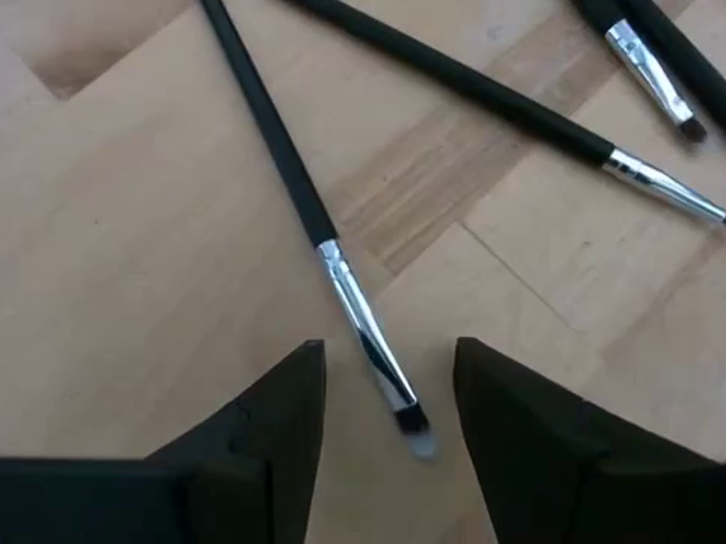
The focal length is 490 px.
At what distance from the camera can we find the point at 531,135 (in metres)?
0.12

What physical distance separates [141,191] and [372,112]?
6.2 cm

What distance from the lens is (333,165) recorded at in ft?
0.40

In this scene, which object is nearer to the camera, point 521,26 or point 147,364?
point 147,364

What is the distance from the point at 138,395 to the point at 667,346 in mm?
121

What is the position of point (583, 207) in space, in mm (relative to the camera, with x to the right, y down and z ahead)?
(53, -15, 120)

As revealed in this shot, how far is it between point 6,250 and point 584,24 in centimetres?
15.9

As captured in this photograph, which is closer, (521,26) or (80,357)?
(80,357)

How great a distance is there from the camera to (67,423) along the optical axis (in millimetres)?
107

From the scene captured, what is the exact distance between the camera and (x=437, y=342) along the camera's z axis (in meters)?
0.11

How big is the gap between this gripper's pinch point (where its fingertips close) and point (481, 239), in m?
0.04

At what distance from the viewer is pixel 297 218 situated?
11.9cm

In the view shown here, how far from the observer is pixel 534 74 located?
128mm

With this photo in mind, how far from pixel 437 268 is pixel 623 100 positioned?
0.214 ft

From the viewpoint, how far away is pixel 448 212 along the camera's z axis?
119 mm

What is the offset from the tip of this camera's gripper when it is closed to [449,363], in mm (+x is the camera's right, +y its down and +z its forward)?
(15, 2, 2)

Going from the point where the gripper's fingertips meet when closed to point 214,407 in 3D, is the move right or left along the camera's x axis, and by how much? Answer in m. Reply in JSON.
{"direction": "left", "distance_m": 0.039}

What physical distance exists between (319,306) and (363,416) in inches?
1.05

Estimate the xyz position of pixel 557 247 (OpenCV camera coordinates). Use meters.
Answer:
(0.046, -0.006, 0.118)

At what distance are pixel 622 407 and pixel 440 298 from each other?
46 millimetres

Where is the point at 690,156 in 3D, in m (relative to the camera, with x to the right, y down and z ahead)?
(0.080, -0.028, 0.123)

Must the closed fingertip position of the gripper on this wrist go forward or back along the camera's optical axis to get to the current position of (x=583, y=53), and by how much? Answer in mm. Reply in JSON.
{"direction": "forward", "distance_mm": 20}

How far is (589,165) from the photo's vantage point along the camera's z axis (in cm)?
12.2

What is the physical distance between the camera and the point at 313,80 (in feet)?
0.42
